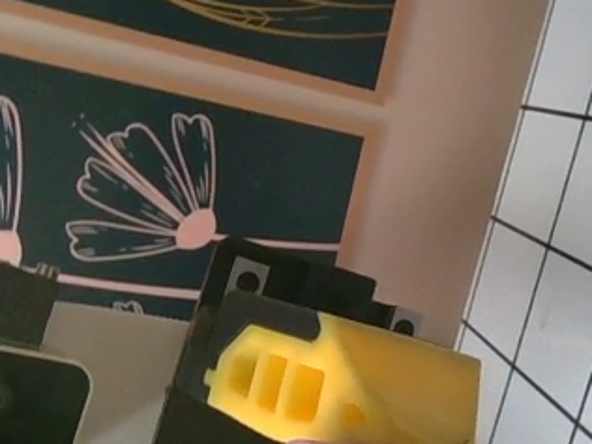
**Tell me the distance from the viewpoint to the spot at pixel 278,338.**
Close to 14.6 cm.

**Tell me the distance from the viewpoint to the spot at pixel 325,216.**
Close to 70.9 cm.

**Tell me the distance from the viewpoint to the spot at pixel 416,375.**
Close to 12.8 cm.

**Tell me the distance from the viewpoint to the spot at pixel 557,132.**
Close to 57.0 cm.

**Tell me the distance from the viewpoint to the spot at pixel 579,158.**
Close to 53.0 cm.

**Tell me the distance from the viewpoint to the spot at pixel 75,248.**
Close to 67.8 cm.

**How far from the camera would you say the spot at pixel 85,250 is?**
I'd estimate 68.0 cm.

